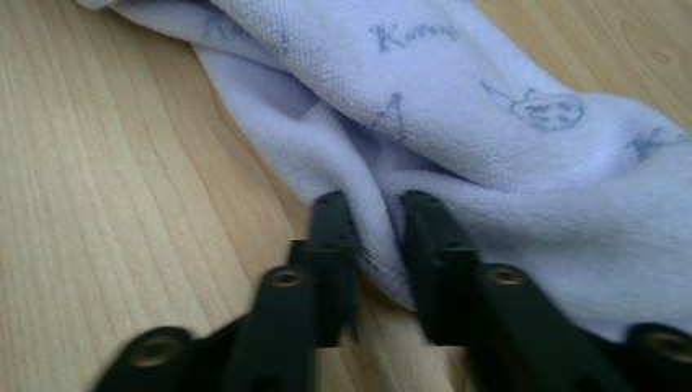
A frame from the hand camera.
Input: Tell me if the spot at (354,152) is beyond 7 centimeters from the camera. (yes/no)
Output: yes
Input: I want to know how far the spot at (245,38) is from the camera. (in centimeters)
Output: 11.3 centimeters
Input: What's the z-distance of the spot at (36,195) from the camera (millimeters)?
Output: 109 millimeters
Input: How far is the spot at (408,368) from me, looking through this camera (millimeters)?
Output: 105 millimeters
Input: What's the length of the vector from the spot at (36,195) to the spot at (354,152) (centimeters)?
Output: 10.0 centimeters
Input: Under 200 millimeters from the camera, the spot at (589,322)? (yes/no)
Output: yes
